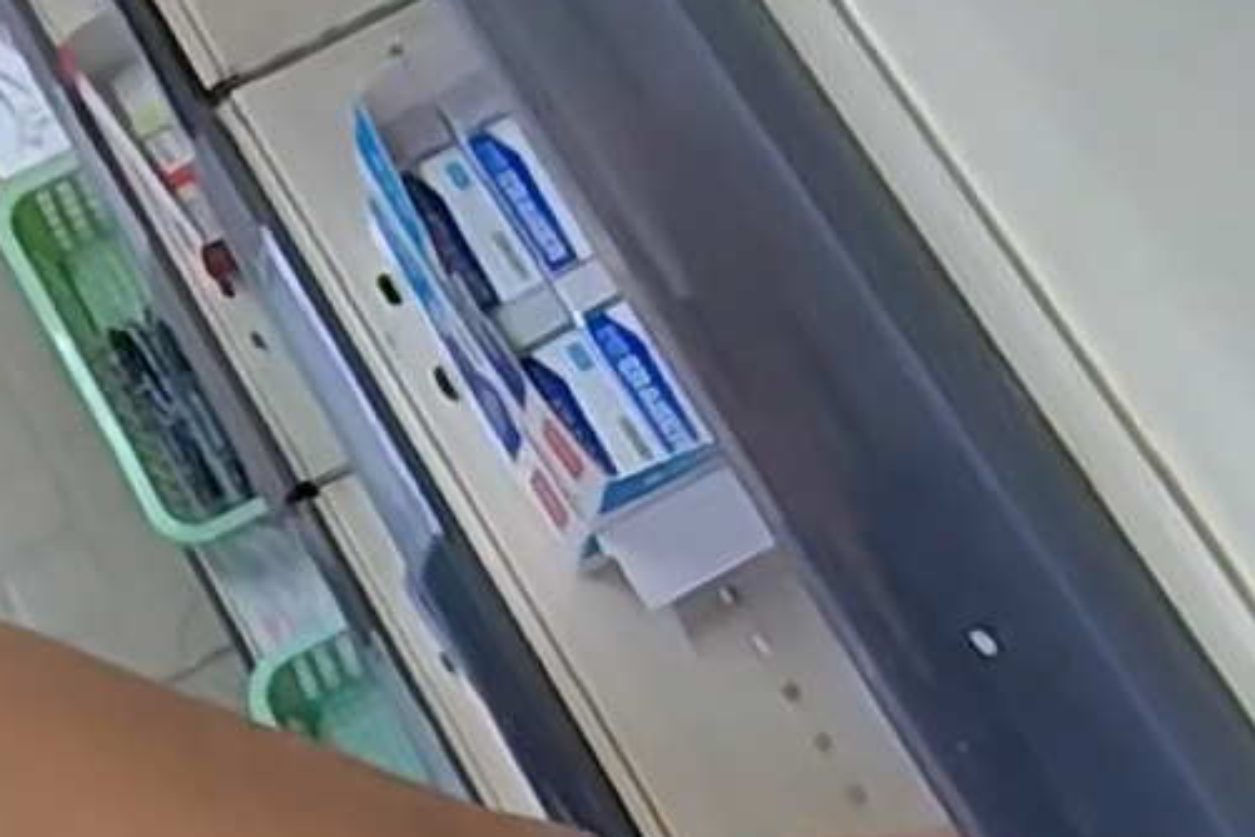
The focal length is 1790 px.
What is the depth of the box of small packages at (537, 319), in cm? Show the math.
Endpoints: (367, 102), (683, 604)
True span ≈ 14.4 cm
Span in pixels = √((683 − 367)² + (604 − 102)²) = 593 px
Depth = focal length × true span / span in pixels = 1790 × 14.4 / 593 = 43.5 cm
